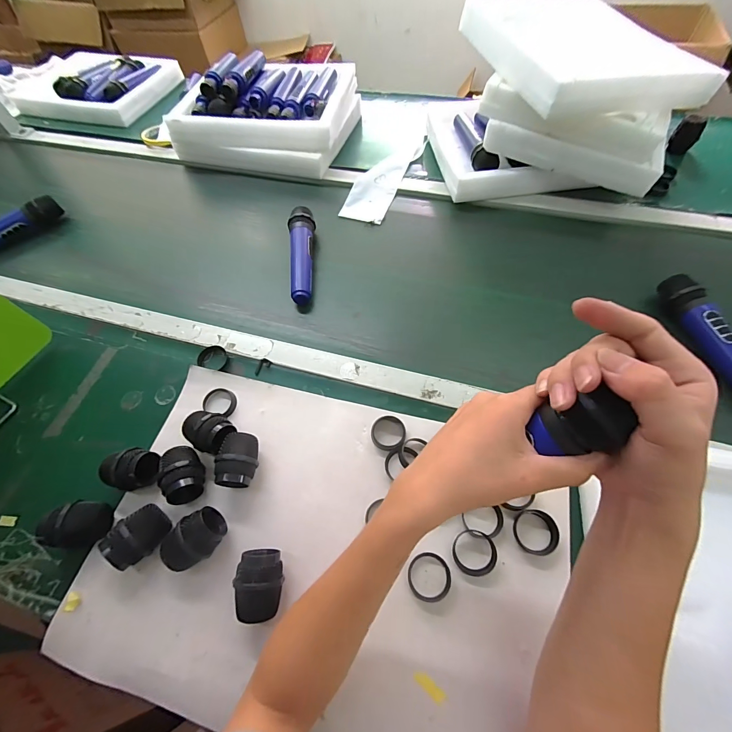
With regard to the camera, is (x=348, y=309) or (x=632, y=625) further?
(x=348, y=309)

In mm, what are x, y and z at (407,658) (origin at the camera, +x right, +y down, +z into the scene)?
(41, 283, 331)

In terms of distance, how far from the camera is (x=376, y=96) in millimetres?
882

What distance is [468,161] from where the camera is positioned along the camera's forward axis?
2.255 feet

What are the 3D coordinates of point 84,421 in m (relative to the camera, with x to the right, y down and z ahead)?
(-0.392, 0.078, 0.476)

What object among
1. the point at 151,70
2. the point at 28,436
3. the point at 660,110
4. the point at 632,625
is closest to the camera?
the point at 632,625

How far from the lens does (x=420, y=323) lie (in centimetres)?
53.5

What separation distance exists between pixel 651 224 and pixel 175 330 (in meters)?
0.835

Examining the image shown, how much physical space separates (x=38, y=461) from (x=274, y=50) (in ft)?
8.377

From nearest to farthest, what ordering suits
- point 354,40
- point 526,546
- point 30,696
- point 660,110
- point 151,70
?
point 526,546, point 660,110, point 30,696, point 151,70, point 354,40

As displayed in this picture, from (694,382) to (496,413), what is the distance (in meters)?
0.113

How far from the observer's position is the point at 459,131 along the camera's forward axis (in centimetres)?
75.3

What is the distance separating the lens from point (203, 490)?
414mm

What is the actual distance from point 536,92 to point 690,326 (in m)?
0.412

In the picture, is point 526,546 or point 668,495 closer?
point 668,495

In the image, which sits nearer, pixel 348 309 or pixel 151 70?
pixel 348 309

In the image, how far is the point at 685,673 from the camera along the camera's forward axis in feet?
1.020

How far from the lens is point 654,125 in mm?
530

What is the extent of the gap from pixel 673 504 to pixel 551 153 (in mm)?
602

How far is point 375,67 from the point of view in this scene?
2.164m

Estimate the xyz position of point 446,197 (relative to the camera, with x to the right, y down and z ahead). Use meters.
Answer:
(0.162, -0.338, 0.688)

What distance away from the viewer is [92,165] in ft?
2.637

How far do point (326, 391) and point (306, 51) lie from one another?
8.101ft
